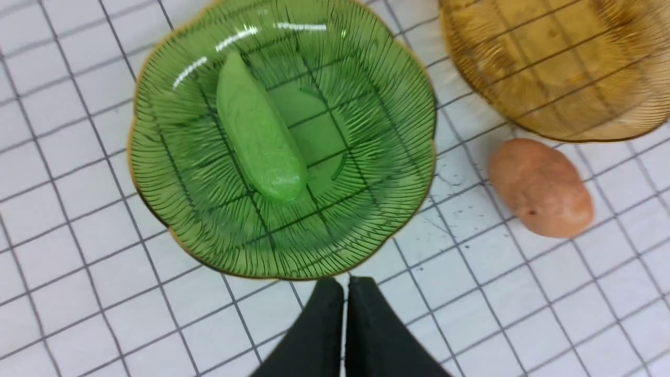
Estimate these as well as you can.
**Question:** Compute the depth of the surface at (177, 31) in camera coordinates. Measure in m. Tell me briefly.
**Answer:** Depth: 0.391 m.

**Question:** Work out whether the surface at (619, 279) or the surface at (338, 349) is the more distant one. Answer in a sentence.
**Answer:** The surface at (619, 279), it's more distant.

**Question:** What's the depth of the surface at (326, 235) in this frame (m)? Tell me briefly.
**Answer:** About 0.400 m from the camera.

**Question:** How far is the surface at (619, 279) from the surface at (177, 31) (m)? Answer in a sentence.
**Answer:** I'd say 0.433 m.

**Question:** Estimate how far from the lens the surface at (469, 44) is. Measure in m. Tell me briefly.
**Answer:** Around 0.452 m.

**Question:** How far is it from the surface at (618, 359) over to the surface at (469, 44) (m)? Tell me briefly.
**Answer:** Looks like 0.308 m.

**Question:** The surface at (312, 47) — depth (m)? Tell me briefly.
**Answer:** Depth: 0.426 m.

